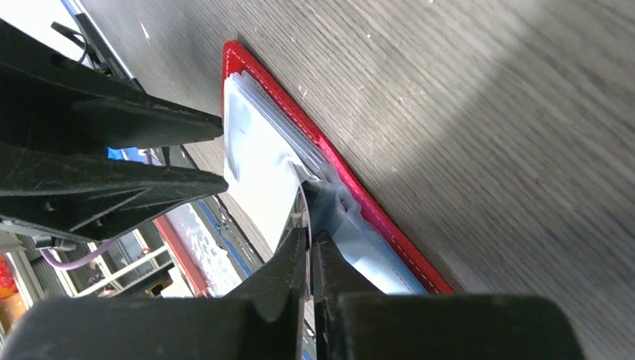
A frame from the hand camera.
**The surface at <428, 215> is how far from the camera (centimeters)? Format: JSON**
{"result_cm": 10.8}

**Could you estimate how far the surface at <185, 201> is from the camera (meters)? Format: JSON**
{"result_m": 0.198}

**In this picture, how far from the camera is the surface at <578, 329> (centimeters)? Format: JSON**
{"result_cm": 8.5}

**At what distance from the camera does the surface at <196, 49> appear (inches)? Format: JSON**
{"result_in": 7.7}

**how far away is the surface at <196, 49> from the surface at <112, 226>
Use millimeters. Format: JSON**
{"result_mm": 105}

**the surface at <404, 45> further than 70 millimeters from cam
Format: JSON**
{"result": true}

